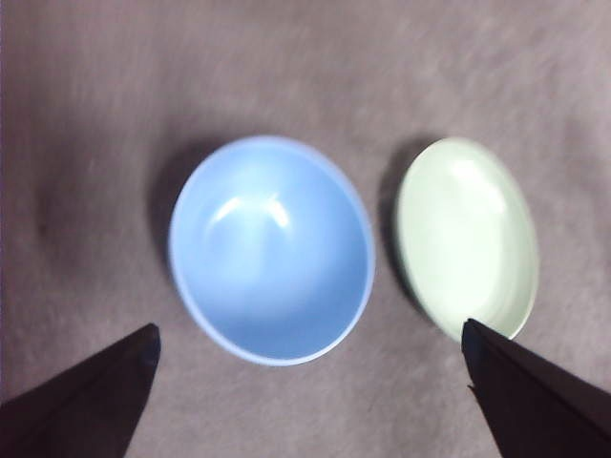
[INFO] camera-to-plate distance: 44 cm
